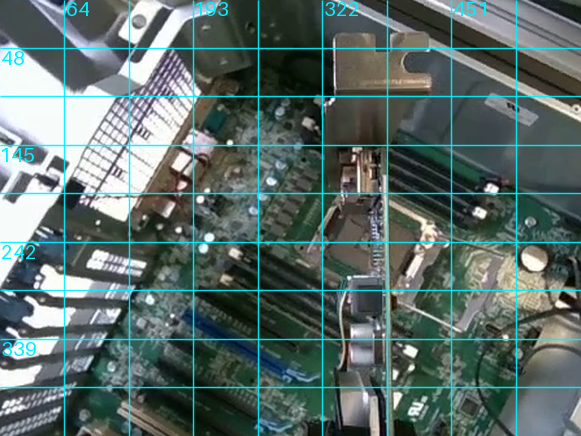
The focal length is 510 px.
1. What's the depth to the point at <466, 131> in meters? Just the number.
0.347
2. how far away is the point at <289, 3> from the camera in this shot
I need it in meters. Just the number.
0.306
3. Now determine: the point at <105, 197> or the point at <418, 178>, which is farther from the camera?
point at <418, 178>
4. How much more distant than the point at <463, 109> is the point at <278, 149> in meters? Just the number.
0.095
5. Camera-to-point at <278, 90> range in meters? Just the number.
0.424
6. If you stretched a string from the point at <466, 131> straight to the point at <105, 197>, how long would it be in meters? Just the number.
0.245
